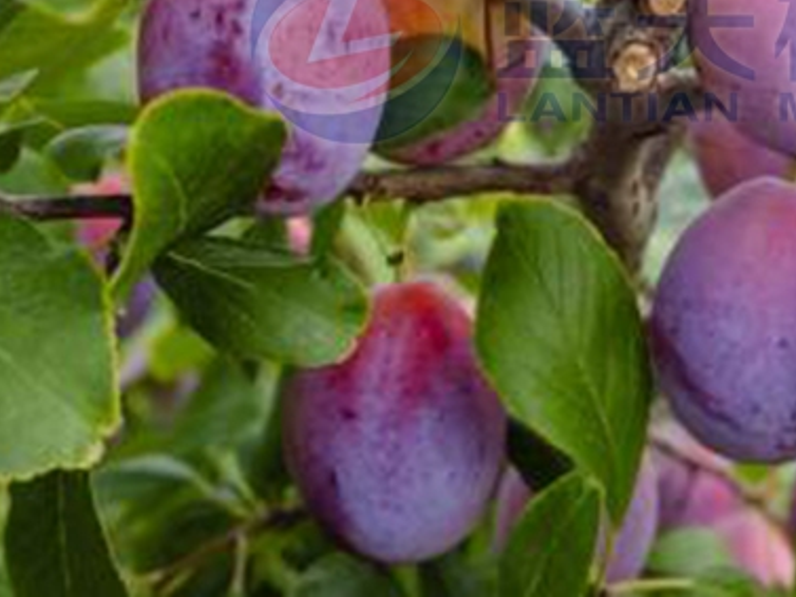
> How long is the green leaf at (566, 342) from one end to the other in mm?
51
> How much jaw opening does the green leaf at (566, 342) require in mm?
25
